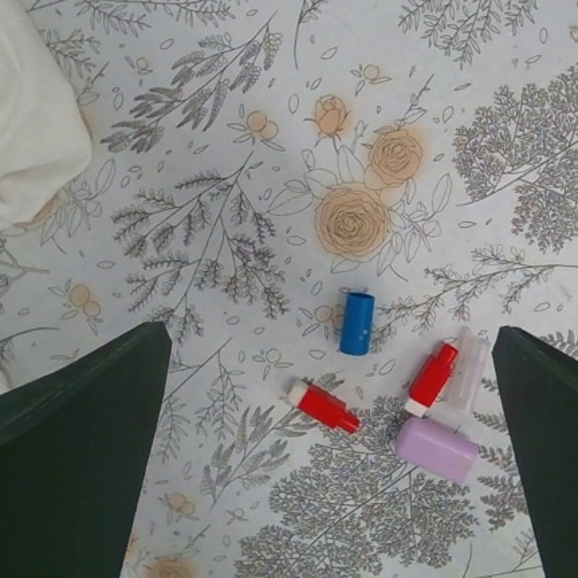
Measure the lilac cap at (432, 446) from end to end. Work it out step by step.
Physical size ≈ 4.1 cm
Edges: (400, 433), (473, 464)
Apparent size = sqrt((473 - 400)^2 + (464 - 433)^2) = 79 px
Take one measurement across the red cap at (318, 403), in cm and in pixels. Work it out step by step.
Physical size ≈ 4.0 cm
Edges: (293, 388), (357, 428)
Apparent size = sqrt((357 - 293)^2 + (428 - 388)^2) = 75 px
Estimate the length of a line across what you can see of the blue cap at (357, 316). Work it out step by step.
Physical size ≈ 3.3 cm
Edges: (354, 355), (360, 292)
Apparent size = sqrt((360 - 354)^2 + (355 - 292)^2) = 63 px
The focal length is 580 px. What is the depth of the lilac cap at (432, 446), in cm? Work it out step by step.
Depth = focal length * physical size / apparent size = 580 * 4.1 / 79 = 30.1 cm
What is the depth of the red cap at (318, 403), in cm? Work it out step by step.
Depth = focal length * physical size / apparent size = 580 * 4.0 / 75 = 30.9 cm
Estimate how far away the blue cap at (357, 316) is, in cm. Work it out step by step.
Depth = focal length * physical size / apparent size = 580 * 3.3 / 63 = 30.4 cm
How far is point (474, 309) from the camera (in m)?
0.305
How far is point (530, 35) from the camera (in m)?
0.284
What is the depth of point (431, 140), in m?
0.295
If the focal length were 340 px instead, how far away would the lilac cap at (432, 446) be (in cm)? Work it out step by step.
Depth = focal length * physical size / apparent size = 340 * 4.1 / 79 = 17.6 cm
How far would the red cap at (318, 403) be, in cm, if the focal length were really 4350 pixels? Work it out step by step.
Depth = focal length * physical size / apparent size = 4350 * 4.0 / 75 = 232.0 cm
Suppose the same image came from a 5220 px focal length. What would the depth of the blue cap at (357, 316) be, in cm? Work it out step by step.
Depth = focal length * physical size / apparent size = 5220 * 3.3 / 63 = 273.4 cm
